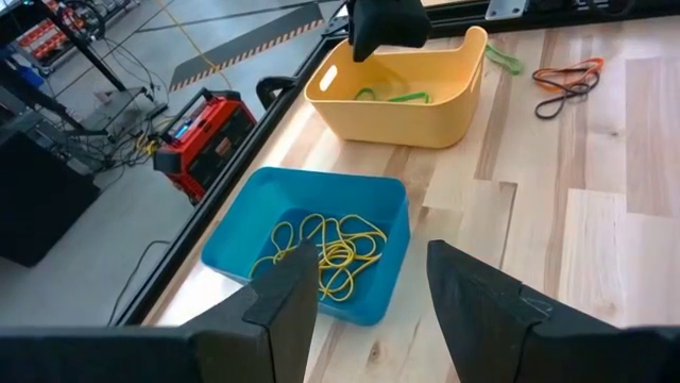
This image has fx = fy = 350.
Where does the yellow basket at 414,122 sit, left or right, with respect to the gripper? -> The yellow basket at 414,122 lies to the gripper's right.
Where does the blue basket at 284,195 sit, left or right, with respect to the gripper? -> The blue basket at 284,195 lies to the gripper's left.
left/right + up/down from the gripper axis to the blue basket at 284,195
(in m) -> Aligning the claw with the blue basket at 284,195 in the tool frame takes 0.081 metres left and 0.085 metres down.
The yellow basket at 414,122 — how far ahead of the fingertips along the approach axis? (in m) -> Looking down the gripper's axis, the fingertips are behind the yellow basket at 414,122 by 0.278 metres.
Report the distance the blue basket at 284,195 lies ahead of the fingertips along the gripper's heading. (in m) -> The forward distance from the fingertips along the gripper's pointing direction to the blue basket at 284,195 is 0.289 metres.
